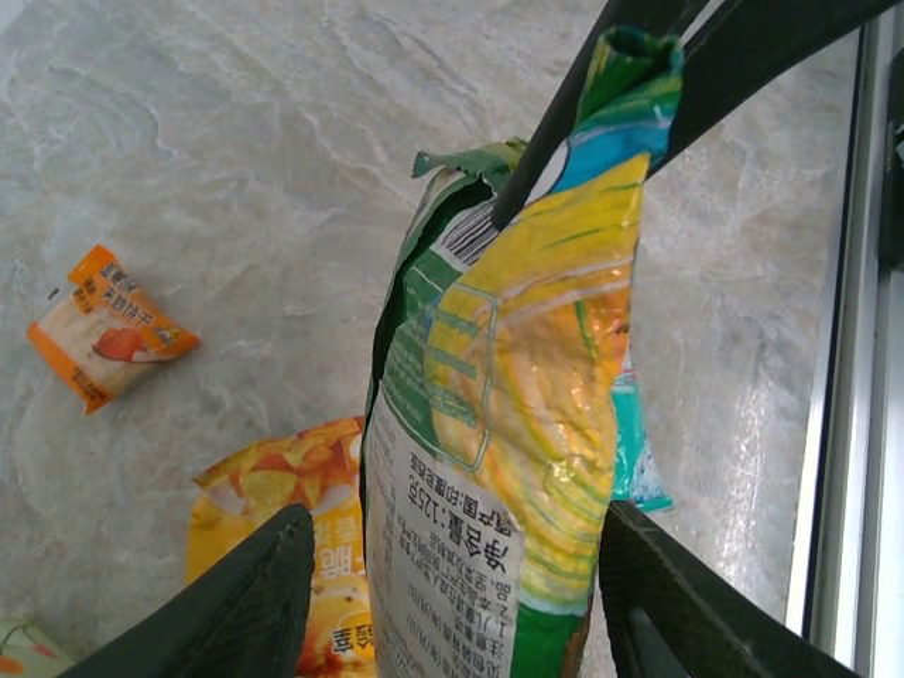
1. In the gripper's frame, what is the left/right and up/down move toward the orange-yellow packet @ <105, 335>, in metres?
Left: 0.218 metres; down: 0.081 metres
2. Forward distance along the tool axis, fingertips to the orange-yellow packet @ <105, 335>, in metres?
0.236 metres
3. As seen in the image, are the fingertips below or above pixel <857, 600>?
Above
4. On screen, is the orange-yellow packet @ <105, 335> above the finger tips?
Yes
